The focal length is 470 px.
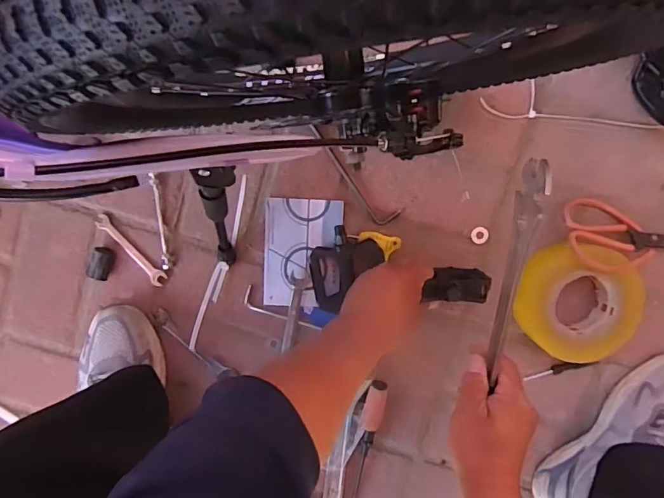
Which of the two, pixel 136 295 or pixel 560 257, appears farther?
pixel 136 295

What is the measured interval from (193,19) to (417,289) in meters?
0.407

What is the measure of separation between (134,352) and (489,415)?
437 millimetres

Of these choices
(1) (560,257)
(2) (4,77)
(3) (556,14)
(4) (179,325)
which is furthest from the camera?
(4) (179,325)

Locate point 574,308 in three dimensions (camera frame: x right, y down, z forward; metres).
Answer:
(0.325, 0.080, 0.633)

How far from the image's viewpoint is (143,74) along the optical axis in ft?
0.569

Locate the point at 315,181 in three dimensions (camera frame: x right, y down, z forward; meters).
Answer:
(-0.022, -0.088, 0.614)

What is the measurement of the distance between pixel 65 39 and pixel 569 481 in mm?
706

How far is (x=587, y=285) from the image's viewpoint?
62.6 centimetres

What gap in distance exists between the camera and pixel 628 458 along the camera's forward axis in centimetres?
53.1

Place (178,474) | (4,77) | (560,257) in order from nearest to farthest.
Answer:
(4,77), (178,474), (560,257)

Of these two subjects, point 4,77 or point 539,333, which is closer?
point 4,77

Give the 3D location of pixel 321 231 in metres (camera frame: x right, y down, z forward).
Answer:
(-0.014, -0.023, 0.621)

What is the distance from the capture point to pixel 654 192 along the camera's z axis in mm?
600

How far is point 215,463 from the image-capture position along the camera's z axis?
0.916ft

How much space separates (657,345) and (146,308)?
0.687 meters

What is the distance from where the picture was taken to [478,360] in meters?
0.462

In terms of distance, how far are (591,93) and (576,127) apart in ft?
0.142

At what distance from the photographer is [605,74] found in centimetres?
57.6

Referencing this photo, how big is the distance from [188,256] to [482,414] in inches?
16.28

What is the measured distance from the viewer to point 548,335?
0.605m

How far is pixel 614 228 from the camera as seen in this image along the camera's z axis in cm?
59.9

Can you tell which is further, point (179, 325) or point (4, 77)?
point (179, 325)
